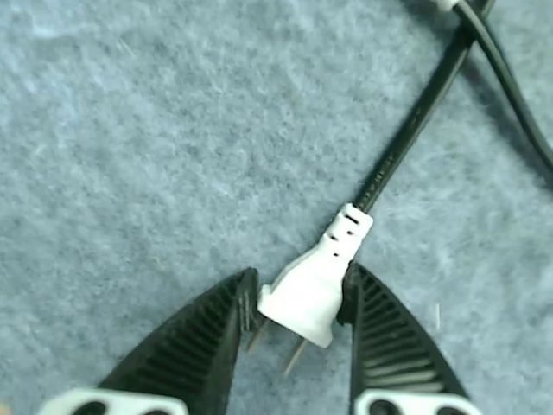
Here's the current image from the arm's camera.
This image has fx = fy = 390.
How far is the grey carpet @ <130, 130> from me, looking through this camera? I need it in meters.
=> The camera is 0.110 m from the grey carpet @ <130, 130>.
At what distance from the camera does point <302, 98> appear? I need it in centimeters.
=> The camera is 10.6 cm from point <302, 98>.
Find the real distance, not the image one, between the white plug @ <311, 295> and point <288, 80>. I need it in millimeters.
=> Somewhere around 60 mm.
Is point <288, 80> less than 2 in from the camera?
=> No.
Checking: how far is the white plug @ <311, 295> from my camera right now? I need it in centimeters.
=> Estimated at 11.1 cm.
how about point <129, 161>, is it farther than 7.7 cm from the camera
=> Yes.
